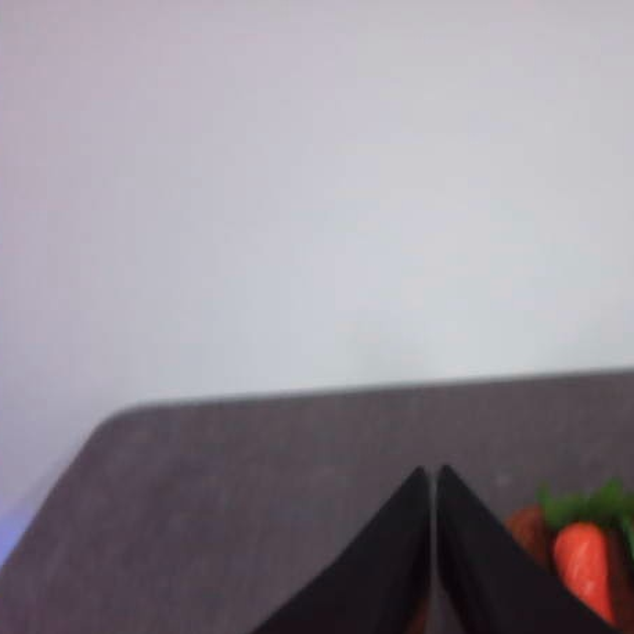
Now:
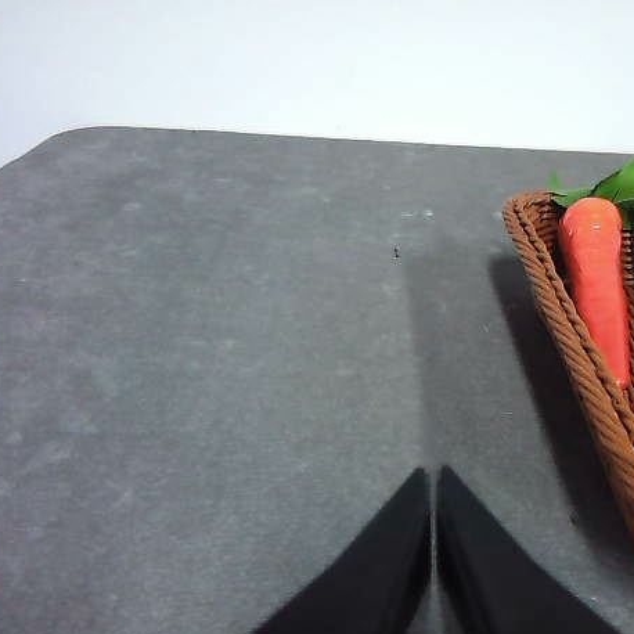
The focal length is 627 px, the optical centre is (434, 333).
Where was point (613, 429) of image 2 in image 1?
out of view
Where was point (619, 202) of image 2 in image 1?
[602, 519]
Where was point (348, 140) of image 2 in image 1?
[357, 390]
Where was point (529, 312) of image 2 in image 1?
hidden
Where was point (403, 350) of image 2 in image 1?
out of view
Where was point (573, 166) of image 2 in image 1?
[561, 398]
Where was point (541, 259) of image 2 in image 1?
hidden
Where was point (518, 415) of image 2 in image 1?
out of view
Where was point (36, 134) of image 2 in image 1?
[81, 420]
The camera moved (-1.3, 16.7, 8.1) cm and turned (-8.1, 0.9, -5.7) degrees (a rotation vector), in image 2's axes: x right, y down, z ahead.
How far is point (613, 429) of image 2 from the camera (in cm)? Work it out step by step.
In image 1: out of view, so can't triangulate
Estimated depth ≈ 22.6 cm
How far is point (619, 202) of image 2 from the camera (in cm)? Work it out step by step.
In image 1: (602, 519)
Lens distortion: small
Without the rotation = (602, 519) rotated by (8.1, -0.9, 5.7) degrees = (572, 440)
Disparity in y = 440 - 202 = 238 px
Pixels from centre = 440 - 333 = 107 px
Depth = (focal length * move down - pixels from centre * move ahead) / disparity = (627 * 16.7 - 107 * 8.1) / 238 = (10470.9 - 866.7) / 238 = 9604.2 / 238 = 40.4 cm
